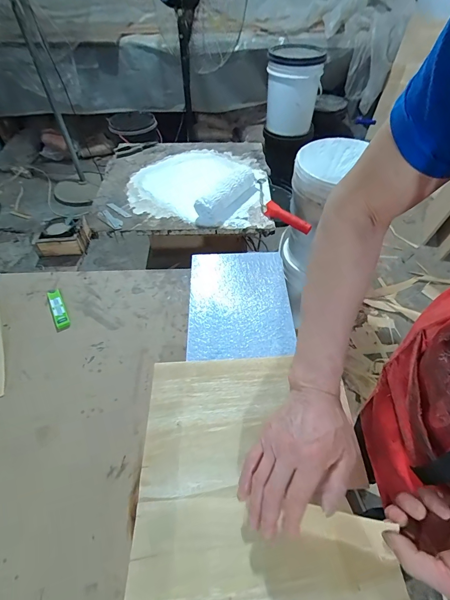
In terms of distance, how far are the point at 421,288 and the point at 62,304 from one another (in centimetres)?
179.6

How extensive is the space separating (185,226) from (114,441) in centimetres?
62.5

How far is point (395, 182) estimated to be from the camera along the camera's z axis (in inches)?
12.18

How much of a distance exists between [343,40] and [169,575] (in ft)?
8.67

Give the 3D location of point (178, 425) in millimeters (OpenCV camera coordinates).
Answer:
(-68, 185, 467)

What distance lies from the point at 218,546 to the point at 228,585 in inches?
1.47

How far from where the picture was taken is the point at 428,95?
0.833ft

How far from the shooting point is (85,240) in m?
0.84

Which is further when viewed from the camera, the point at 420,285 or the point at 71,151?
the point at 71,151

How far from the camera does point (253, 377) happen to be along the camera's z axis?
1.688 ft

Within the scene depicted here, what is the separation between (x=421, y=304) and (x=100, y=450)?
1739 millimetres

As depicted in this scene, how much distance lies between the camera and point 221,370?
0.53 metres

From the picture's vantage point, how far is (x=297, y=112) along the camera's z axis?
1.86 meters

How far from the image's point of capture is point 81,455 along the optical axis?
1.602ft

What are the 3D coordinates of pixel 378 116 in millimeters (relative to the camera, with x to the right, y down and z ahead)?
(1111, -1322, 2278)

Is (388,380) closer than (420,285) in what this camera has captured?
Yes

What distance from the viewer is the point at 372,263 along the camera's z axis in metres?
0.40

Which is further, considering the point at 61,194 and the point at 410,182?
the point at 61,194

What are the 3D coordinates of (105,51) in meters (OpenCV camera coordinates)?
(-0.694, -1.443, 1.915)

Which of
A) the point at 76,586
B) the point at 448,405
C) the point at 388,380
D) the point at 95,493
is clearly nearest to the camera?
the point at 448,405

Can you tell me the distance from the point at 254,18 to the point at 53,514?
7.869ft

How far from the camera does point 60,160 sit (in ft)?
8.08

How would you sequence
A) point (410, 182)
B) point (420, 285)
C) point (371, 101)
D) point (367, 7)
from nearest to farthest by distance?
1. point (410, 182)
2. point (420, 285)
3. point (367, 7)
4. point (371, 101)
